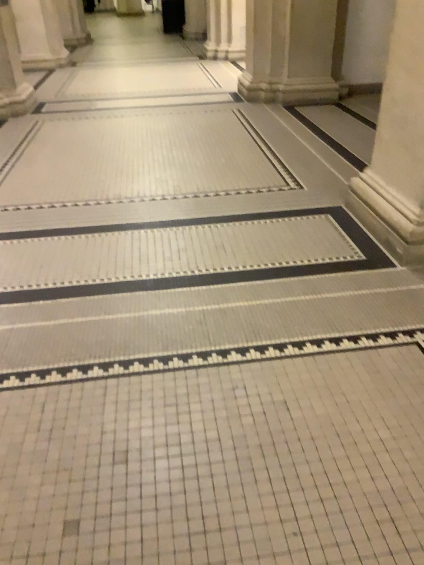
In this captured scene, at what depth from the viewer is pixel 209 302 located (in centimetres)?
227

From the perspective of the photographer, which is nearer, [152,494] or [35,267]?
[152,494]

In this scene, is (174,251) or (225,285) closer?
(225,285)

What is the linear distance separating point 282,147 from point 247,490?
3.51 m

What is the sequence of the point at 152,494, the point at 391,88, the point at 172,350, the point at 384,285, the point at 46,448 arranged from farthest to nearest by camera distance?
the point at 391,88 > the point at 384,285 > the point at 172,350 > the point at 46,448 > the point at 152,494

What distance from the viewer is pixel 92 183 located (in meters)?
3.71

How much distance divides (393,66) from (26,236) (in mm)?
2340

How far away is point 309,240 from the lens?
9.11 ft

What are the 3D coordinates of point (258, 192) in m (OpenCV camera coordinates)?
(0.35, -0.62, 3.46)

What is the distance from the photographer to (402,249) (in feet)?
8.19

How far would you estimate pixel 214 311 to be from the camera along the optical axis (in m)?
2.20

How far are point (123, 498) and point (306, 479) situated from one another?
0.55 m

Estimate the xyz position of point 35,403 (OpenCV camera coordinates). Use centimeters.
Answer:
(-65, 47, 174)

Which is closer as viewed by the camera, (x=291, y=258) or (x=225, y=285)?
(x=225, y=285)

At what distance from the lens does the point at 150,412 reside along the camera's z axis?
169 centimetres

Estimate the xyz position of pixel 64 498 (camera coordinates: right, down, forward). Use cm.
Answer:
(-44, 66, 141)

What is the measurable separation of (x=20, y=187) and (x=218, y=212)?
1635mm

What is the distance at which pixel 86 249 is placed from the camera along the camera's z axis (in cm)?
276

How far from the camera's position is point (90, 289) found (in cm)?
240

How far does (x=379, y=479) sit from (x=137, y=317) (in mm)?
1210

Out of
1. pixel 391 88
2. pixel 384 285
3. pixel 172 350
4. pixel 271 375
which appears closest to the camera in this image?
pixel 271 375

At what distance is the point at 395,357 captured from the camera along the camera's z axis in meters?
1.90

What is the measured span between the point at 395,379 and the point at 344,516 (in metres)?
0.63
